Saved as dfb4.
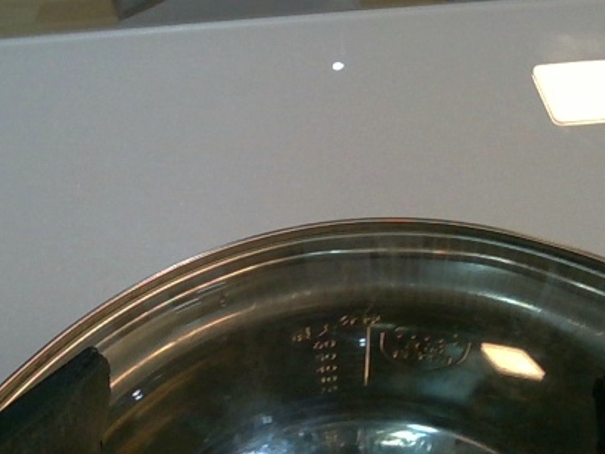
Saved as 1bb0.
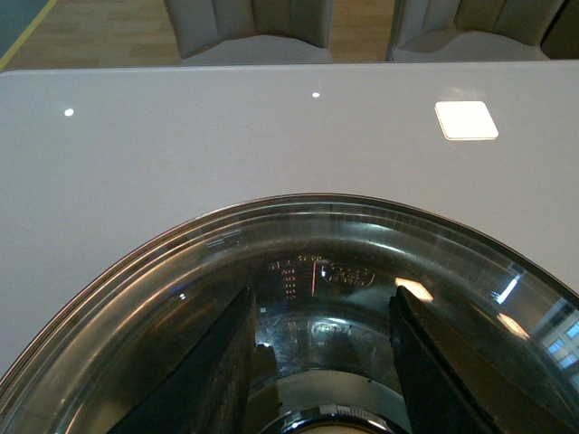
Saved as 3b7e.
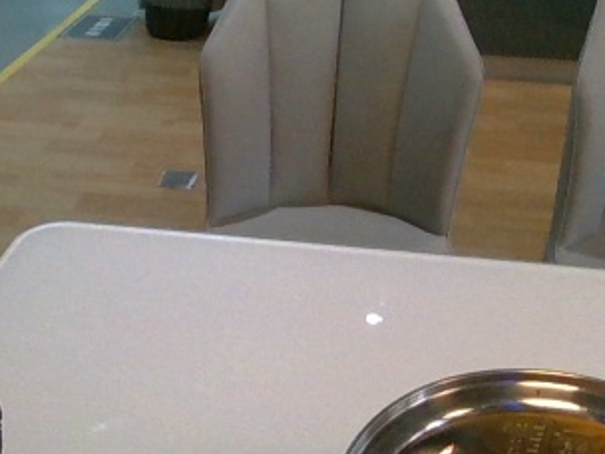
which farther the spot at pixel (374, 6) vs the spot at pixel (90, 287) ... spot at pixel (374, 6)
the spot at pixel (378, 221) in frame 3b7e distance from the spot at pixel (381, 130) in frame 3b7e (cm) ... 17.0
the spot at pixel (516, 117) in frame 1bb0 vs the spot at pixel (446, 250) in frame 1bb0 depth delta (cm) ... 25.8
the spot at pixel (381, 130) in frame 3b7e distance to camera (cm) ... 147.3
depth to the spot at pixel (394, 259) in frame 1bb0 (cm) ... 18.1
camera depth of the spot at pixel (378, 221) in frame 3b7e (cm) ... 150.4
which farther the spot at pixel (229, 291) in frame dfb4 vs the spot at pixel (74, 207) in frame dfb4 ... spot at pixel (74, 207) in frame dfb4
